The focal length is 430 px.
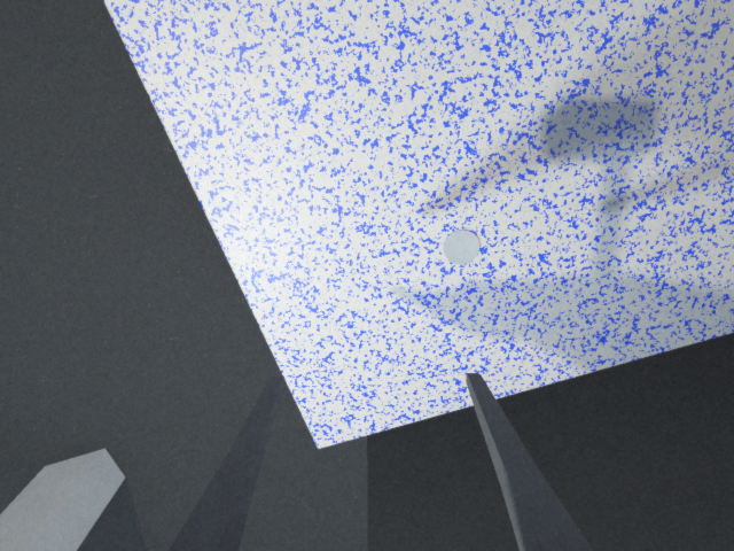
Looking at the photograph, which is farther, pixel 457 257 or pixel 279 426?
pixel 279 426

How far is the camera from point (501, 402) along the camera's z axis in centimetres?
57.4

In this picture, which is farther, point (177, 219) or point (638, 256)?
point (177, 219)

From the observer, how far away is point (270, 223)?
0.968 ft

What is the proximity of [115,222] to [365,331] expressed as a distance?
0.938 m

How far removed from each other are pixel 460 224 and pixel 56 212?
42.66 inches

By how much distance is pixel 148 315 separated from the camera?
1.107 metres

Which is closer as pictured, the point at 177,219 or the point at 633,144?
the point at 633,144

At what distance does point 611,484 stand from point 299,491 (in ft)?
3.619

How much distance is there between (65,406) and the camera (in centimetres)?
120.4

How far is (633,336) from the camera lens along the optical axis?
327 millimetres

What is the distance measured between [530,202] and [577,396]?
1.167 feet

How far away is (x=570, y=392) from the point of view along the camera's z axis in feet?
1.804

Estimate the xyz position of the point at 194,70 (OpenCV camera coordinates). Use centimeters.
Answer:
(-10.6, -12.6, 26.2)

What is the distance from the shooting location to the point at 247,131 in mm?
274

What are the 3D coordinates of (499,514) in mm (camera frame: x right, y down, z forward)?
(134, 242, 430)

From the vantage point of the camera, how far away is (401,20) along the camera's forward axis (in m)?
0.253

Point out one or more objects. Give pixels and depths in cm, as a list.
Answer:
- coin (461, 247): 29.9 cm
